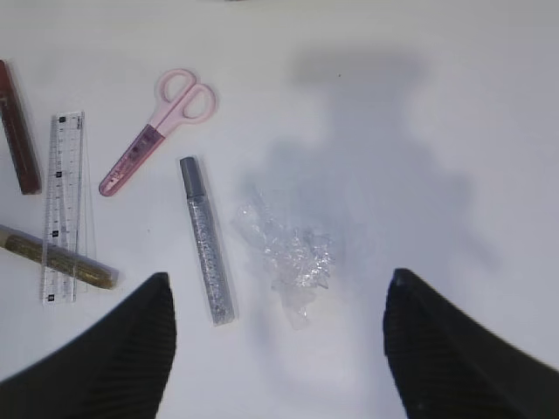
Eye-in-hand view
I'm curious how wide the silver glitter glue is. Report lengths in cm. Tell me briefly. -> 1.6 cm
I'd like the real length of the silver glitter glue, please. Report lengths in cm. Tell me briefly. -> I'd put the silver glitter glue at 13.0 cm.
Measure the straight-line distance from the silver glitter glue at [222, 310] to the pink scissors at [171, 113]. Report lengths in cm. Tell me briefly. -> approx 16.2 cm
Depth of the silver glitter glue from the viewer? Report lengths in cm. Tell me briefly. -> Roughly 31.5 cm.
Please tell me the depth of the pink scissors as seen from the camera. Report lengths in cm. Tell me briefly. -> 34.9 cm or so.
